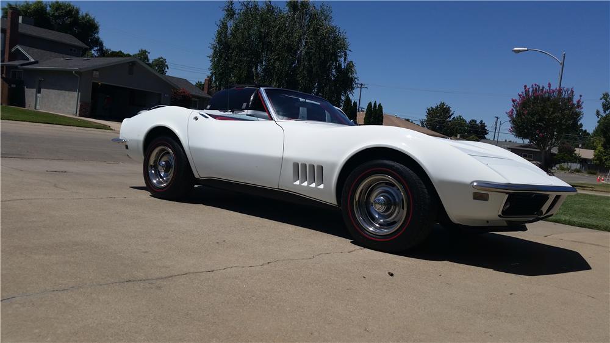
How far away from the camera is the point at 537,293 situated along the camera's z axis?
11.2 feet

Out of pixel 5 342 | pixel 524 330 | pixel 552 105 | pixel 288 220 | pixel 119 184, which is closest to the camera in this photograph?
pixel 5 342

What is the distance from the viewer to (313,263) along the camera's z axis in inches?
143

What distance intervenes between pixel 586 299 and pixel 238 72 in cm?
3310

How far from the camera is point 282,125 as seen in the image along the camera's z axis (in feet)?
16.2

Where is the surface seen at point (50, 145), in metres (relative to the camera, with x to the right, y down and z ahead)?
(-5.74, -0.59, 11.10)

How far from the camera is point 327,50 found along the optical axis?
113 ft

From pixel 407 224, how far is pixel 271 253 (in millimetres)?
1120

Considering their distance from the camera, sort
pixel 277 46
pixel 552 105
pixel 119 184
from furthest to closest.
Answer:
pixel 277 46 → pixel 552 105 → pixel 119 184

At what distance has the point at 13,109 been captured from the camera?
27.8 m

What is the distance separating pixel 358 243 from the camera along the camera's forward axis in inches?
171

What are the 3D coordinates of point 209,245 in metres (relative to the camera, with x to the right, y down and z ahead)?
(-0.76, 0.58, 3.89)

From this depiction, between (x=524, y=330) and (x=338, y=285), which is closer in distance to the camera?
(x=524, y=330)

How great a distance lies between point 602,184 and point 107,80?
106 ft

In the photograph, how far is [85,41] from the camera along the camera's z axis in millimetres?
70375

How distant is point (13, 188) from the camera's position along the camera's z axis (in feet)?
17.4

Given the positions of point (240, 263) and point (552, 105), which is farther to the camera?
point (552, 105)

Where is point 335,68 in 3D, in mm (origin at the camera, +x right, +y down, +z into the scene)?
(2229, -7439, 35562)

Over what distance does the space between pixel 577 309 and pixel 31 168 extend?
7.02 meters

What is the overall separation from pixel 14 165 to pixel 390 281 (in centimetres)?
631

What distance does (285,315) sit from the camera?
8.52ft

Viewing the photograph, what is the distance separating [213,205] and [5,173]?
2844mm
